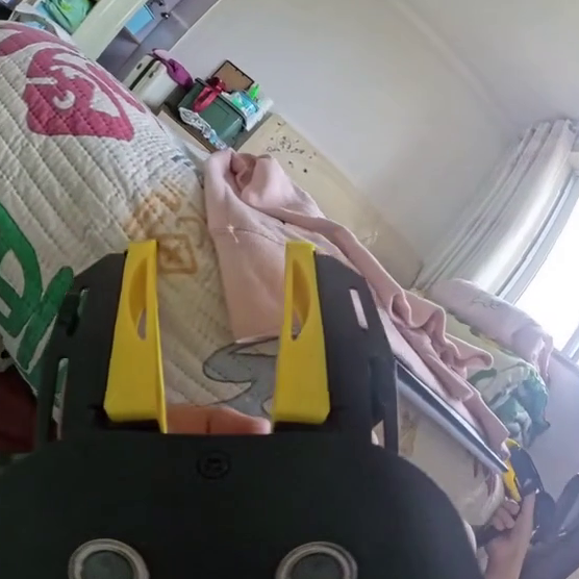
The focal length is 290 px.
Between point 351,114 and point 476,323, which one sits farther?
point 351,114

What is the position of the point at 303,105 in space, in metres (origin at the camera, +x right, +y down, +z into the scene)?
(0.208, -1.733, 2.475)

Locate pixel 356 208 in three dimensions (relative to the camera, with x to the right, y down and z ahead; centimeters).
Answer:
(68.9, -77.4, 284.8)

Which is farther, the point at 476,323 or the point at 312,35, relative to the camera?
the point at 312,35

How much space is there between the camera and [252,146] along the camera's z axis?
247.2 centimetres

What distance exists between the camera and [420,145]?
8.927ft

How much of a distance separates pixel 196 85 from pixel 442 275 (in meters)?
2.786

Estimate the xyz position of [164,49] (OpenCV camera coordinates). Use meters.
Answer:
(-1.127, -2.333, 2.033)

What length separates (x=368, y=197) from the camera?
2.850 meters

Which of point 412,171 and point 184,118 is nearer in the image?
point 184,118

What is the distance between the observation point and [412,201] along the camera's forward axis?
291.7 centimetres

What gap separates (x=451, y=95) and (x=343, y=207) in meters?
1.830

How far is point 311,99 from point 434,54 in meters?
1.600

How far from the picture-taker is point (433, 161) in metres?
2.792

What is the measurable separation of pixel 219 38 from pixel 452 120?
2.613 m

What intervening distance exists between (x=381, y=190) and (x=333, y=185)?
1.710ft

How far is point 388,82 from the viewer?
8.100 ft

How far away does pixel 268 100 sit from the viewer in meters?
2.379

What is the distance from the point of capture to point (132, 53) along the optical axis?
199.9 cm

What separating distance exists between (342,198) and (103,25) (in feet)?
8.957

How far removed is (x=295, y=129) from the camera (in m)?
2.551
